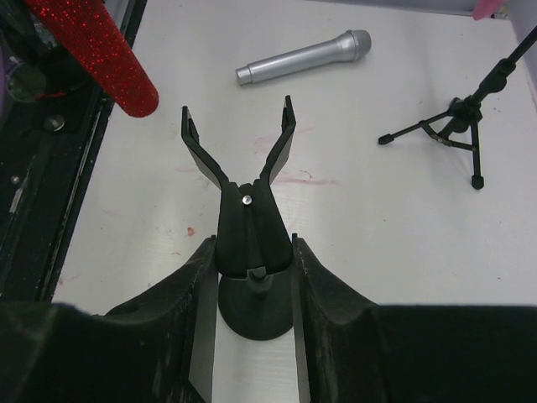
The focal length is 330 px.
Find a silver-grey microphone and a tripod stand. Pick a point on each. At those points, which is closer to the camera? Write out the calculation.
Silver-grey microphone: at (351, 45), depth ≈ 54.2 cm
Tripod stand: at (463, 111), depth ≈ 43.3 cm
Depths: 43.3 < 54.2
Closer to the camera: tripod stand
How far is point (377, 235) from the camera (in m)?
0.46
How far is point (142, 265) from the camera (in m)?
0.43
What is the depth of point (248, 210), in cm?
13.6
